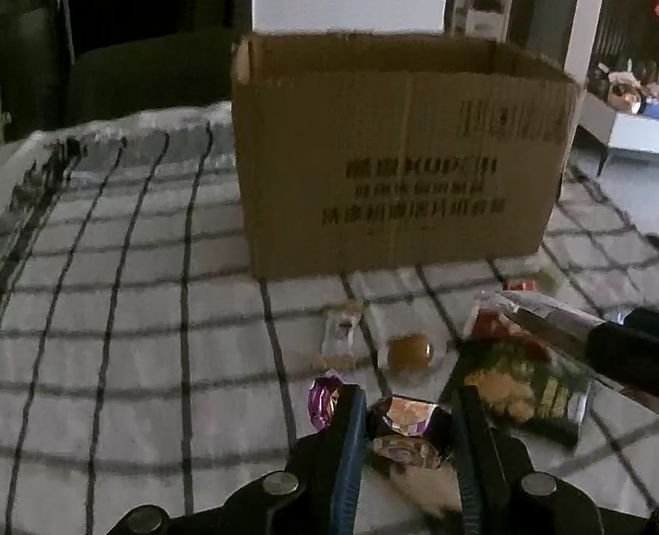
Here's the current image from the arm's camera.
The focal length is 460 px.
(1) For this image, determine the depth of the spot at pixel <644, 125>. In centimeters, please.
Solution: 185.7
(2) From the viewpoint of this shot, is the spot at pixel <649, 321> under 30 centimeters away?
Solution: yep
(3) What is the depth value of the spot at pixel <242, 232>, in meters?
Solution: 0.393
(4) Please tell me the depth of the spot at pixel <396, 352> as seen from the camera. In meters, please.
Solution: 0.270
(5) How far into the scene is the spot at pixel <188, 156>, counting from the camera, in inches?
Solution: 20.7
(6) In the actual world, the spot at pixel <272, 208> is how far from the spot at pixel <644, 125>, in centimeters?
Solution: 236.9
